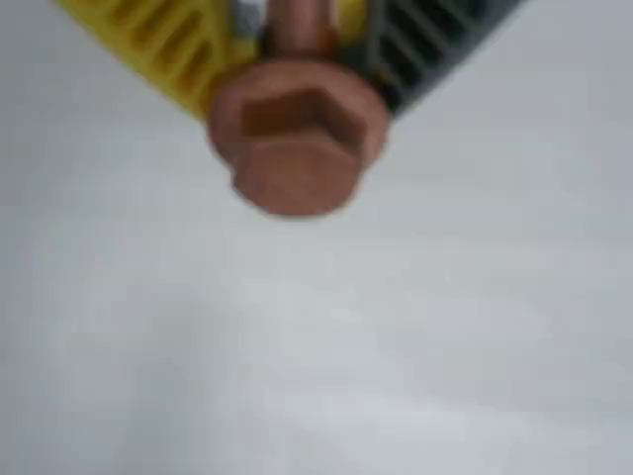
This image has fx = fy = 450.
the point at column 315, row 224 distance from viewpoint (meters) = 0.237
